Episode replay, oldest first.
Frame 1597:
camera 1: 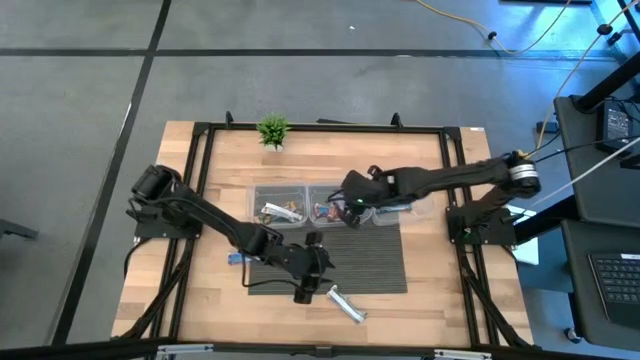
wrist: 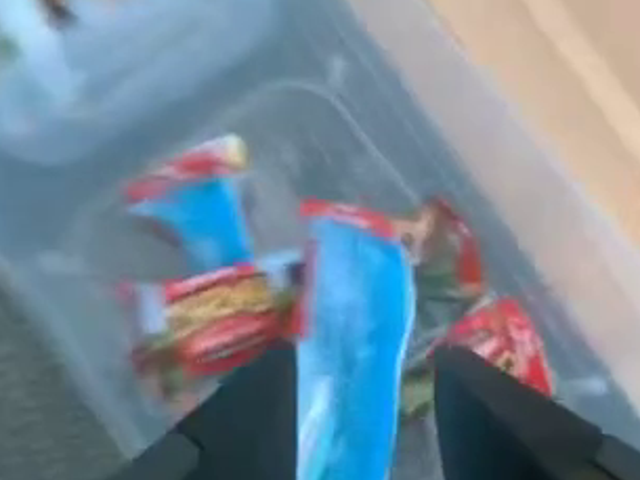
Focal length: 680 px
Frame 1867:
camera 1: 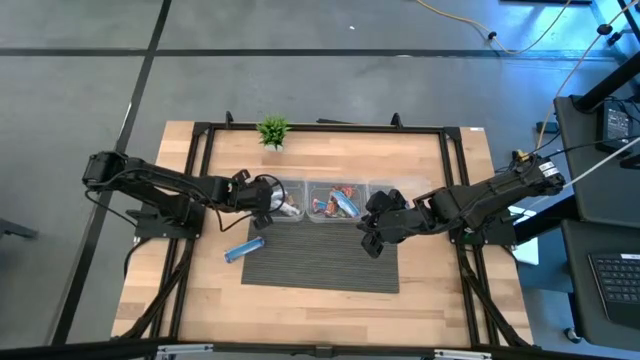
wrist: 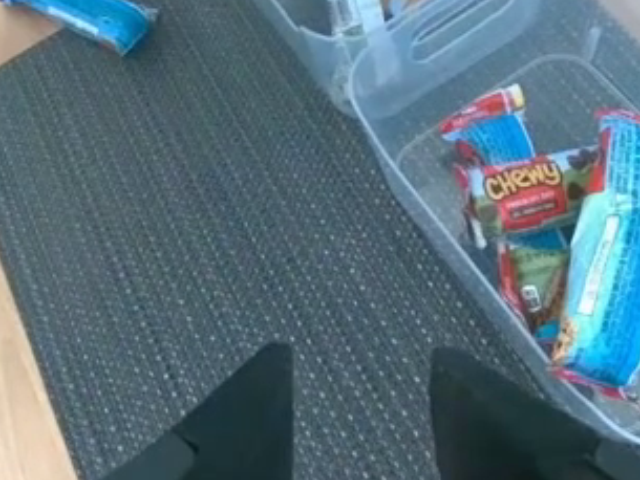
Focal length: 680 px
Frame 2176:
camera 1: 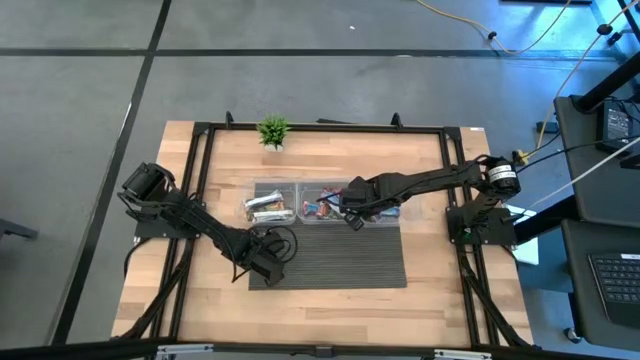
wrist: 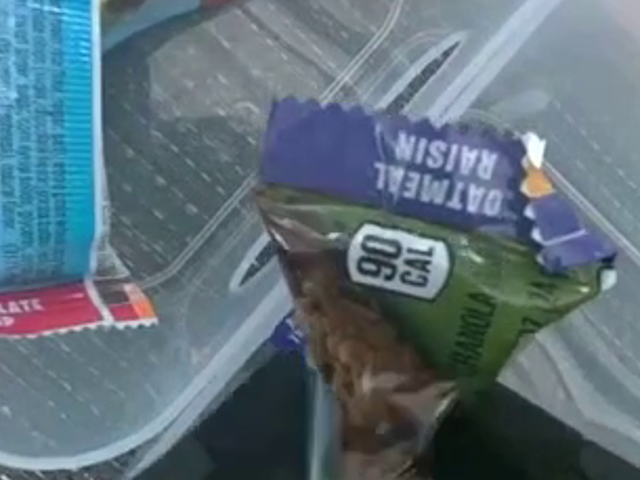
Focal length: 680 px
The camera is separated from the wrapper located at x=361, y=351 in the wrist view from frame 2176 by 8.0 cm.
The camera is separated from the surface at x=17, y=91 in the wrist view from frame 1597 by 26.3 cm.
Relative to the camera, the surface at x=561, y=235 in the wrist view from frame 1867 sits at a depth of 28.3 cm.
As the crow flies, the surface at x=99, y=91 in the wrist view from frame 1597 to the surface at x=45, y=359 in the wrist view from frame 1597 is 10.4 cm.
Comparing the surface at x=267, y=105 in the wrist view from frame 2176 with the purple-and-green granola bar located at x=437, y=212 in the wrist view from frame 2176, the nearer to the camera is the purple-and-green granola bar located at x=437, y=212 in the wrist view from frame 2176.
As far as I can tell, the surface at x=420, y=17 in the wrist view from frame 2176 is 18.7 cm from the camera.
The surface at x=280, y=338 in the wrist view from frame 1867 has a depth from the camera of 33.7 cm.
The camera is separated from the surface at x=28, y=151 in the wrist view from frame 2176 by 11.7 cm.
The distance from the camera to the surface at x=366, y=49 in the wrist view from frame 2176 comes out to 18.5 cm.
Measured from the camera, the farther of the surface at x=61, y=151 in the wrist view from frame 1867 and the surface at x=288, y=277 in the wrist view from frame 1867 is the surface at x=61, y=151 in the wrist view from frame 1867.
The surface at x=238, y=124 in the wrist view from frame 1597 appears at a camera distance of 26.6 cm.
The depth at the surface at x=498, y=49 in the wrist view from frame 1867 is 37.9 cm.
